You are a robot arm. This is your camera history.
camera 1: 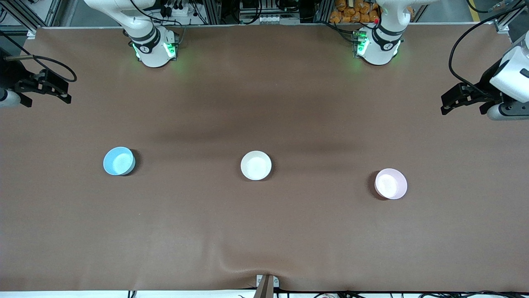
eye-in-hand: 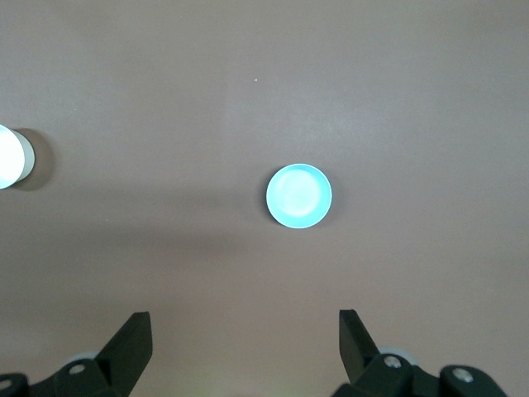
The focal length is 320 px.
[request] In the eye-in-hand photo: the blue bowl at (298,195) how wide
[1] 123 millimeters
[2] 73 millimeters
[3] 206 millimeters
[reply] [1]
